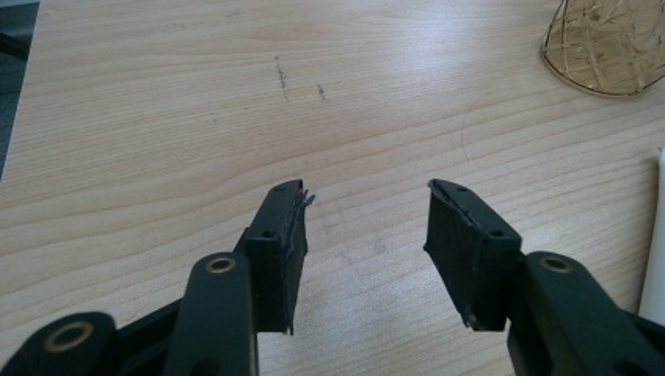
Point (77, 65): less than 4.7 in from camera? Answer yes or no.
no
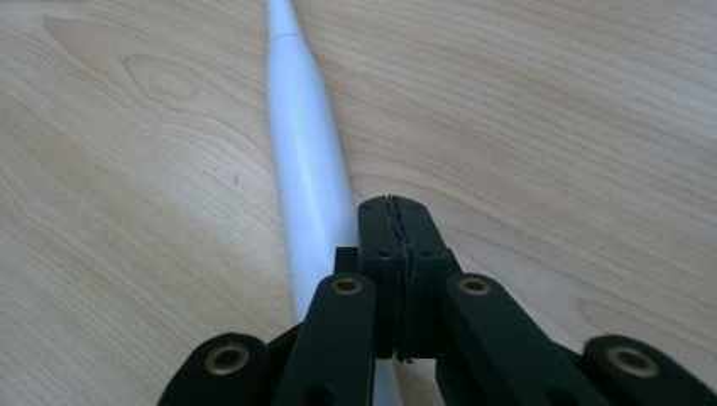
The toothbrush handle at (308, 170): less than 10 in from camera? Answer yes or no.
yes
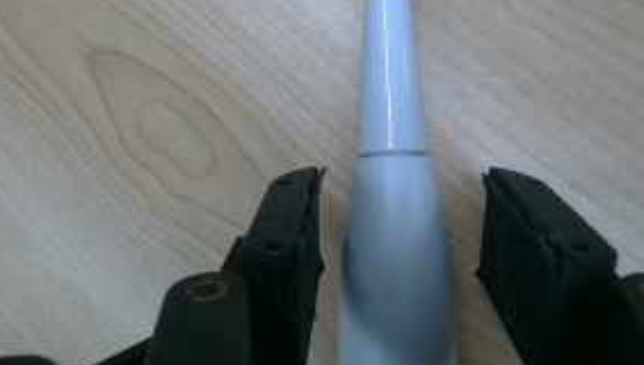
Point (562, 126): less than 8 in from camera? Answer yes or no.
yes
